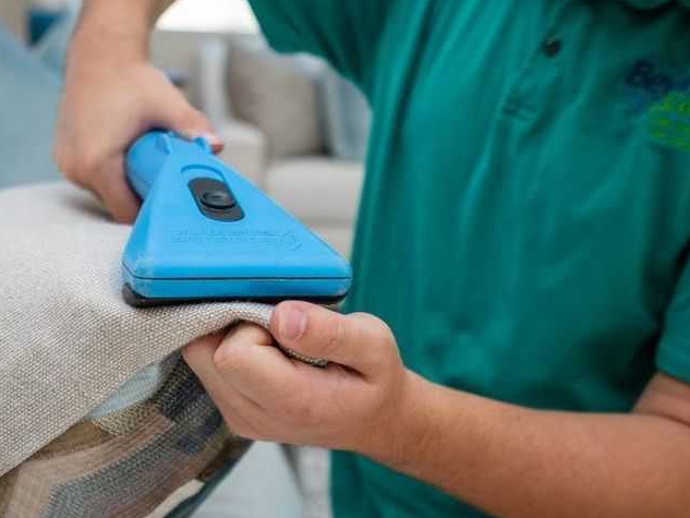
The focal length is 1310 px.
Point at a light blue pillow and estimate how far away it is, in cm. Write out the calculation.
Pixel: (10, 105)
Endpoints: (8, 185), (10, 35)
Size in the image = sqrt((10 - 8)^2 + (185 - 35)^2) = 150 px
Real size: about 32.0 cm
Depth = focal length * real size / size in the image = 1310 * 32.0 / 150 = 279.5 cm
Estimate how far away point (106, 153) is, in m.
1.756
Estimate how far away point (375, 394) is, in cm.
145.6
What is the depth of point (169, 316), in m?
1.427
